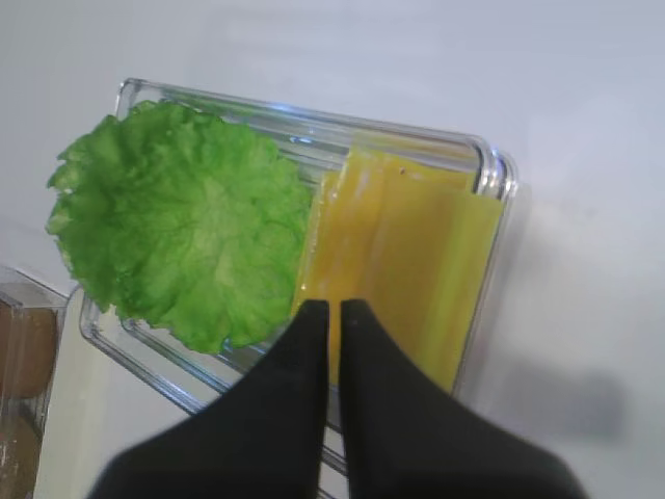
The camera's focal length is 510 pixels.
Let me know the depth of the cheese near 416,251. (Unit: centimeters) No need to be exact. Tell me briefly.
Measured from the camera, the cheese near 416,251 is 17cm away.

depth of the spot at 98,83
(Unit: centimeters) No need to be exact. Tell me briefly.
From the lens, the spot at 98,83 is about 40cm away.

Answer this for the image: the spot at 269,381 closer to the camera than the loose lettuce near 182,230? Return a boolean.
True

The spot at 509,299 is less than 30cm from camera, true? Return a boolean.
True

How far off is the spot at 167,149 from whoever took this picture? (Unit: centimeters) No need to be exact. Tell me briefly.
From the lens, the spot at 167,149 is about 26cm away.

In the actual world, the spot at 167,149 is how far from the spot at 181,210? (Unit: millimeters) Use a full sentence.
The real-world distance between the spot at 167,149 and the spot at 181,210 is approximately 32mm.

